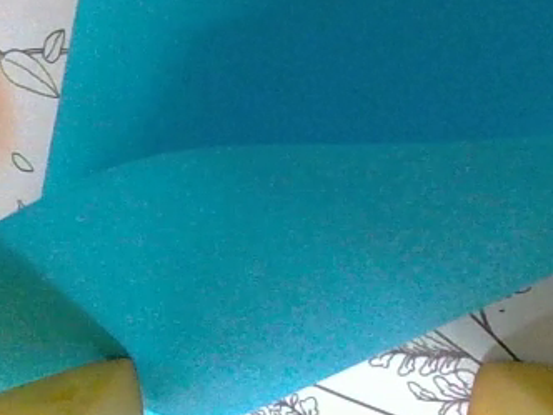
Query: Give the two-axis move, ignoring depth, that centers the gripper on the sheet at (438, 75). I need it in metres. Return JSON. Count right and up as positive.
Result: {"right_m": 0.013, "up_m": 0.047}
